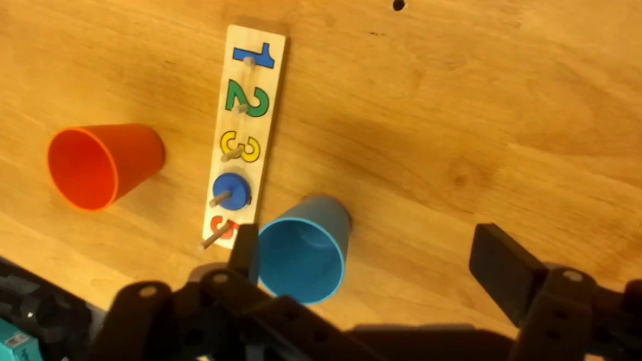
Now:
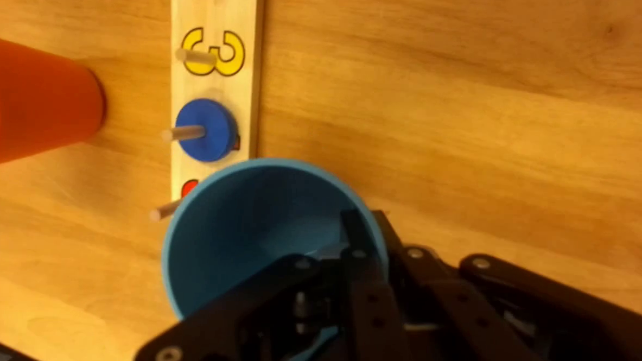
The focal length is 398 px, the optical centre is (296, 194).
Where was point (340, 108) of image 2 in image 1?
[313, 189]
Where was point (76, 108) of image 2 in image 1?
[149, 164]
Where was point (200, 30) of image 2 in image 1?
[233, 132]
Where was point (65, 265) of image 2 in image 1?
[123, 249]
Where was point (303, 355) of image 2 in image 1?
on the gripper
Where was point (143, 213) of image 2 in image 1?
[182, 225]
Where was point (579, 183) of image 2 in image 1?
[435, 253]
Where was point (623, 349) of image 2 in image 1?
on the gripper
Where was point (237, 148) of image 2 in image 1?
[249, 203]
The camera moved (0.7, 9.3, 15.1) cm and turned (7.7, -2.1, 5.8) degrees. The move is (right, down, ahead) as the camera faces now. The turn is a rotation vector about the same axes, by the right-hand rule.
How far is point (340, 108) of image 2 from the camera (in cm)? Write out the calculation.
Match in image 1: (313, 189)
Lens distortion: small
Corrected for the turn = (313, 189) rotated by (-7.7, 2.1, -5.8) degrees = (330, 240)
Parallax in y = 240 - 108 = 132 px
Pixels from centre = 240 - 194 = 46 px
Depth = (focal length * move down - pixels from centre * move ahead) / parallax = (398 * 9.3 - 46 * 15.1) / 132 = (3701.4 - 694.6) / 132 = 3006.8 / 132 = 22.8 cm
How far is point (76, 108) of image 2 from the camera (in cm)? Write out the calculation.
Match in image 1: (149, 164)
Lens distortion: small
Corrected for the turn = (149, 164) rotated by (-7.7, 2.1, -5.8) degrees = (166, 232)
Parallax in y = 232 - 108 = 124 px
Pixels from centre = 232 - 194 = 38 px
Depth = (focal length * move down - pixels from centre * move ahead) / parallax = (398 * 9.3 - 38 * 15.1) / 124 = (3701.4 - 573.8) / 124 = 3127.6 / 124 = 25.2 cm
